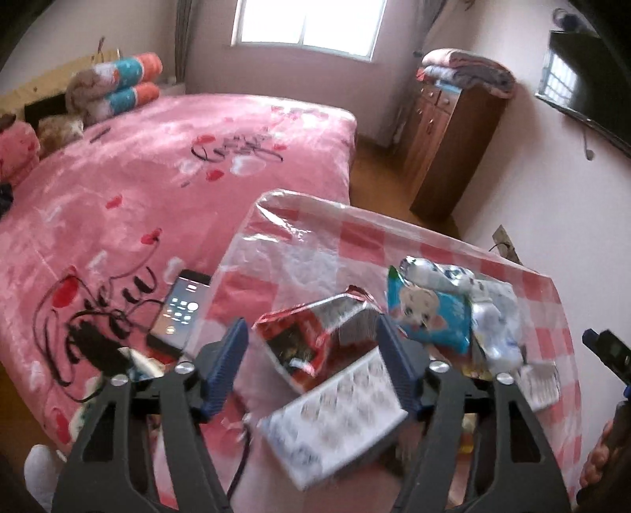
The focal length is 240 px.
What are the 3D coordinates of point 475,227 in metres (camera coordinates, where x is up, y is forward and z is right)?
(0.173, 1.144, 0.936)

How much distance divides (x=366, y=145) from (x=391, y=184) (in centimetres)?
74.0

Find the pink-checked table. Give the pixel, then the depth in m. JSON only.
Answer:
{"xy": [394, 245], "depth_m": 0.294}

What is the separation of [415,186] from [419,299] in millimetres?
1459

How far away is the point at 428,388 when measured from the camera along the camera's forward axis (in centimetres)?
6.6

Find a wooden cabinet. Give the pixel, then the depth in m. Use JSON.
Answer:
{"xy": [453, 146], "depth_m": 1.129}

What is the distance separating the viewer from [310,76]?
6.009 feet

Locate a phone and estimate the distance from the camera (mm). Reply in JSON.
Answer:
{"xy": [181, 312], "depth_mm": 292}

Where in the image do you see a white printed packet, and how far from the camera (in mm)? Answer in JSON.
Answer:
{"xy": [335, 426], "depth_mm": 122}

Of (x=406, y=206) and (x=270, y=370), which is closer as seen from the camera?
(x=270, y=370)

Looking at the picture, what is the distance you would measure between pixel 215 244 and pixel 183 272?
74mm

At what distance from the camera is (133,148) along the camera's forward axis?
0.609 m

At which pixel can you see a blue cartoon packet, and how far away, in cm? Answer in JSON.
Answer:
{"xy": [430, 312], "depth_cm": 20.7}

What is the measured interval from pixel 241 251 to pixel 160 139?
0.747 meters

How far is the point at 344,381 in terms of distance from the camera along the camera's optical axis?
14.8cm

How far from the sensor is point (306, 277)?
0.245 metres

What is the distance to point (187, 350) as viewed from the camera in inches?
6.95

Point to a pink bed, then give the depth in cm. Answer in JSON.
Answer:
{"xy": [137, 178], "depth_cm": 49.7}

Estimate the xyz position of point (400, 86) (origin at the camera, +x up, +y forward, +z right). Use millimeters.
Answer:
(1605, 1741, 833)

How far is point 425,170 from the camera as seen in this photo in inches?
52.20

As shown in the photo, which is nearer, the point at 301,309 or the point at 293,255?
the point at 301,309

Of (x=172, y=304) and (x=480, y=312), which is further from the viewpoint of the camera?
(x=172, y=304)

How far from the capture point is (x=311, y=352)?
174 millimetres
